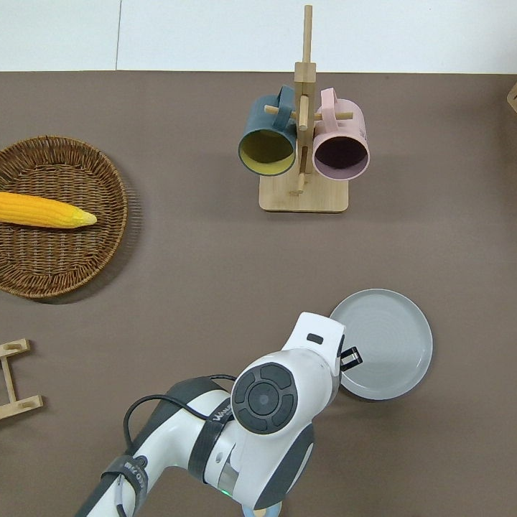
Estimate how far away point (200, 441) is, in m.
0.545
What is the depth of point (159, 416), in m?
0.551
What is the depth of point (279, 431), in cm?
49.7
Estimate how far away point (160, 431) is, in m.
0.539
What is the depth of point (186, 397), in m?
0.568
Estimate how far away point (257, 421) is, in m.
0.497
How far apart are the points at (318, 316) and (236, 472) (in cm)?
21.8
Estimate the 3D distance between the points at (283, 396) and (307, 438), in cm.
8.2
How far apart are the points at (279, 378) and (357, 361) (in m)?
0.264
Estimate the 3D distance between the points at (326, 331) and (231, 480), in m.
0.210
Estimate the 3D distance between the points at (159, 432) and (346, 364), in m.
0.290
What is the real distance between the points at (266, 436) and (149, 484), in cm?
13.5
